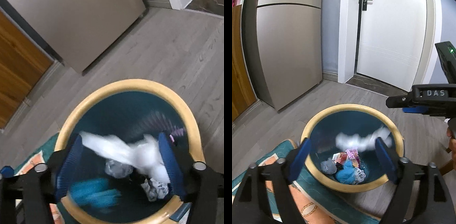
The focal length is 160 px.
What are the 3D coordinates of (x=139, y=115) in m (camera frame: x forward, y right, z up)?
(0.348, 0.061, -0.008)

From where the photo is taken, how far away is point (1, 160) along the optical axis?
94.5 cm

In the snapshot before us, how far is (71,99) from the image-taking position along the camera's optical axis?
31.52 inches

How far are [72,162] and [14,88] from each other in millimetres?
963

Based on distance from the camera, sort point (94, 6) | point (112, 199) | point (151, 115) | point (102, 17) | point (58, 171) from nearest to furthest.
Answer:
point (58, 171) < point (112, 199) < point (151, 115) < point (94, 6) < point (102, 17)

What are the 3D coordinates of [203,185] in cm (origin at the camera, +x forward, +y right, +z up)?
(6.3, 4.3, -3.7)

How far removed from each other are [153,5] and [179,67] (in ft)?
1.856

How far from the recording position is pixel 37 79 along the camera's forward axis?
923 mm

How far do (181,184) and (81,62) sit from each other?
78.1 cm

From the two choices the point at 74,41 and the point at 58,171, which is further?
the point at 74,41

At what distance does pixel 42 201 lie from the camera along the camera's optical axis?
58 millimetres

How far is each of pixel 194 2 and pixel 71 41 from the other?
0.737m

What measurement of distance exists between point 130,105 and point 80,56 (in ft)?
1.764

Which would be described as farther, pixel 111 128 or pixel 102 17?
pixel 102 17

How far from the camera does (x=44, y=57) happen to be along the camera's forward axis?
0.879m

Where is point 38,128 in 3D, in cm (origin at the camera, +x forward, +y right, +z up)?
(84.2, -41.6, -10.3)

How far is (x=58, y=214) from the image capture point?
26.3 centimetres

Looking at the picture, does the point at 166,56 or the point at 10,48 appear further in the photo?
the point at 10,48

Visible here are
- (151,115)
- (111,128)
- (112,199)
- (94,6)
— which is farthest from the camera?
(94,6)

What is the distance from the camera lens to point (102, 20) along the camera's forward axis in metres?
0.705

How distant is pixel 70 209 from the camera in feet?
0.735

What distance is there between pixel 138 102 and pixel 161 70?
1.166ft

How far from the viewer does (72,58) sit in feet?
2.410
